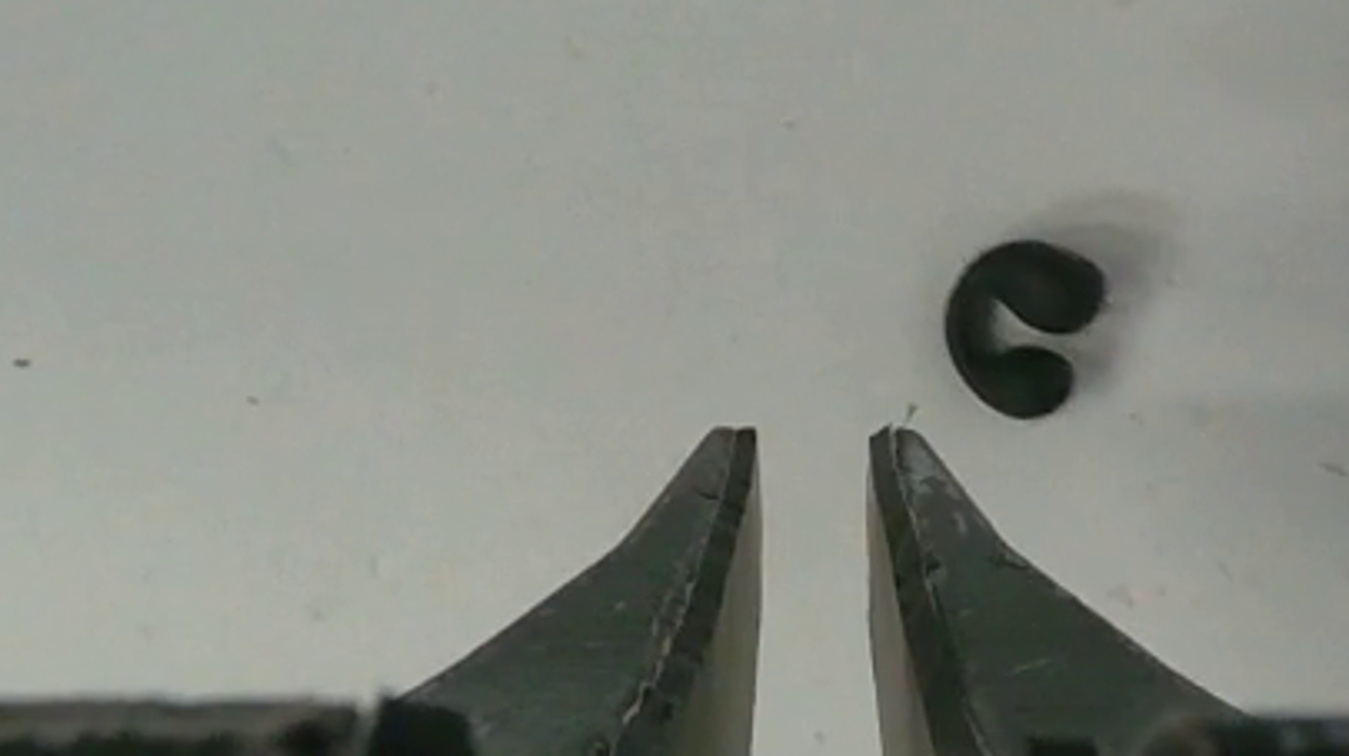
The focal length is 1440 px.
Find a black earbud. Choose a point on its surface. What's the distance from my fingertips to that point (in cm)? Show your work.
Where the fingertips would meet: pixel (812, 461), depth: about 14.9 cm
Black earbud: pixel (1037, 281), depth: about 21.6 cm
Ahead = object depth - fingertip depth = 21.6 - 14.9 = 6.7 cm
Right of the fingertips: about 3.4 cm
Down from the fingertips: about -1.9 cm
Straight-line distance = sqrt(ahead^2 + right^2 + down^2) = sqrt(6.7^2 + 3.4^2 + (-1.9)^2) = 7.7 cm
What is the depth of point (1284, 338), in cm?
22.9
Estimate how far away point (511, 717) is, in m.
0.076
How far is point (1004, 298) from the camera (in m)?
0.217
